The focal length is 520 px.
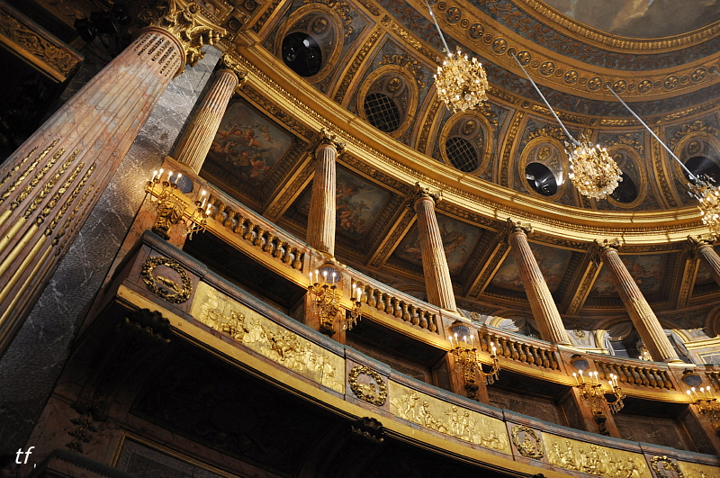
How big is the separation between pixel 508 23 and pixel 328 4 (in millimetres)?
5564

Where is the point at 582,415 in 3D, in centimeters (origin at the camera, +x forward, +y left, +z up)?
(963, -416, -329)

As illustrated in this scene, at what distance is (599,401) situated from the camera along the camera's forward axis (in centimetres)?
970

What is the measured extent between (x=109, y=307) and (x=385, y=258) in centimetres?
1057

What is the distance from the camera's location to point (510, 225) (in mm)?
14305

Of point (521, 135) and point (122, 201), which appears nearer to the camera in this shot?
point (122, 201)

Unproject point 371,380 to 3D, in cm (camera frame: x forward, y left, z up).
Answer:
(689, -15, -189)

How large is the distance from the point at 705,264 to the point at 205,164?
1488 centimetres

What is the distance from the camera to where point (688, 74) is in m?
16.0

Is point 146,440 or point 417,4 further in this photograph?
point 417,4

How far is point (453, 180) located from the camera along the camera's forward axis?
14.2m

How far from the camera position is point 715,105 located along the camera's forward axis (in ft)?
52.3

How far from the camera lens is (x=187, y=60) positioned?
286 inches

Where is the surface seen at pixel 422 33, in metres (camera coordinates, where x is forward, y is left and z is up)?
(14.22, -1.72, 5.65)

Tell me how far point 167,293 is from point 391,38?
10705 millimetres

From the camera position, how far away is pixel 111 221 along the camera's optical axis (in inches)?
231

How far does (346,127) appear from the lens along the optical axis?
13.0 meters

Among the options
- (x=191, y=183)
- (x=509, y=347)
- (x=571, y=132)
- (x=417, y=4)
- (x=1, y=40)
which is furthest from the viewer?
(x=571, y=132)

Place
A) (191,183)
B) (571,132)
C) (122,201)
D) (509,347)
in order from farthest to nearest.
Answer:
(571,132) → (509,347) → (191,183) → (122,201)

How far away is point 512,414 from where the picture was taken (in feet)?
25.8

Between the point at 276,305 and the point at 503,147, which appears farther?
the point at 503,147

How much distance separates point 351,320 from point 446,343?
7.25ft

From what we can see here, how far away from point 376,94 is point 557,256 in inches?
293
